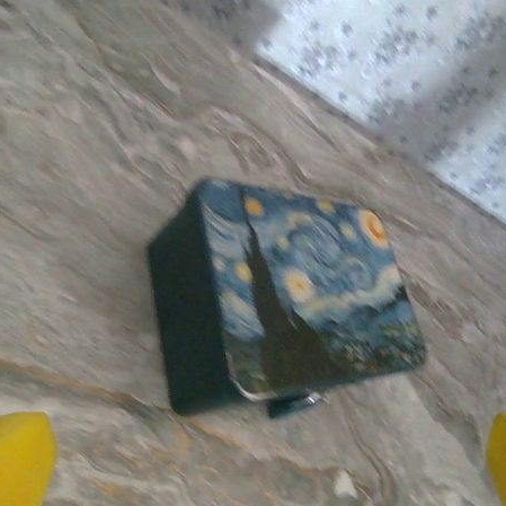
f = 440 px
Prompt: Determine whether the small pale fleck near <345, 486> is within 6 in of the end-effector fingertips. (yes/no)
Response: no

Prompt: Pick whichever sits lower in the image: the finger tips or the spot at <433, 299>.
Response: the finger tips

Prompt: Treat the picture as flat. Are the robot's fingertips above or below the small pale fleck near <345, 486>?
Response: above

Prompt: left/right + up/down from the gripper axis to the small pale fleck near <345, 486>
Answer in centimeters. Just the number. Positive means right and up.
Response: +6.2, -21.3

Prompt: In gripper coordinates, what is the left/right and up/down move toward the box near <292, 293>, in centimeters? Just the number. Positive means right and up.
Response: +1.7, -5.6

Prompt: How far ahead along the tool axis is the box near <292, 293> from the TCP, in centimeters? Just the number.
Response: 16.1

